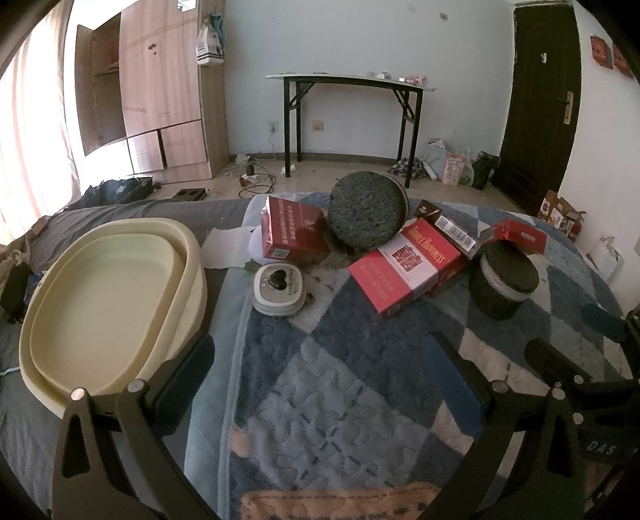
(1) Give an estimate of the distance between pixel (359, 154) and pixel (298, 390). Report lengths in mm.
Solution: I get 2200 mm.
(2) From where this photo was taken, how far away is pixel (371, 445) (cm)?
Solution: I'd estimate 13.4 cm.
